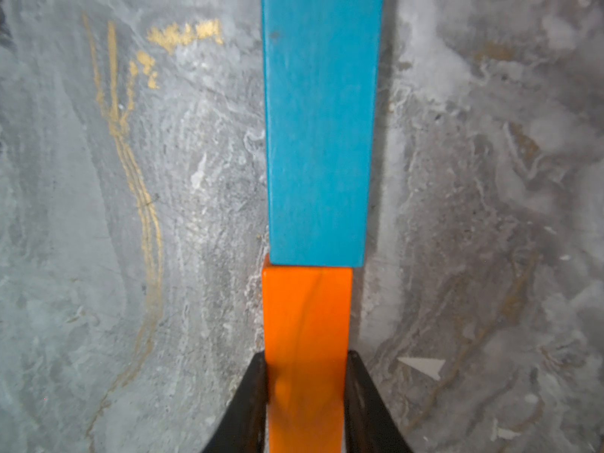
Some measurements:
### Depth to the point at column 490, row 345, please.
98 mm

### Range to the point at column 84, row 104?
85 mm

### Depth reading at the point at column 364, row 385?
75 mm

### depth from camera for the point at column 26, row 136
90 mm

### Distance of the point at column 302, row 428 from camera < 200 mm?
Yes

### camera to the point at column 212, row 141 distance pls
85 mm

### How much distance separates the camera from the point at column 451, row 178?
82 mm

